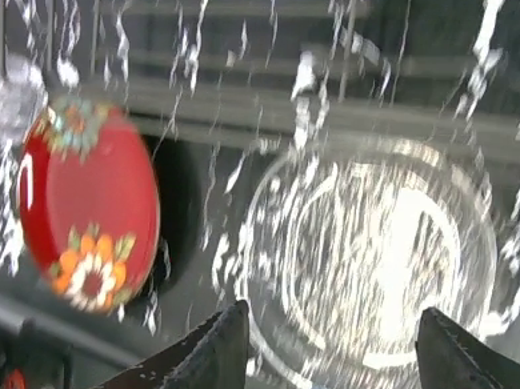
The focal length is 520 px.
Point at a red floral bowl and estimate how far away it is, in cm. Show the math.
Position in the image: (87, 187)
Endpoints: (88, 101), (88, 311)
Apparent span = 311 - 101 = 210 px
Physical span ~ 15.4 cm
Depth = focal length * physical span / apparent span = 520 * 15.4 / 210 = 38.1 cm
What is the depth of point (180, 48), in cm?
34.3
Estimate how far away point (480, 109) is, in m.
0.258
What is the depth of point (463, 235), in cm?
26.9
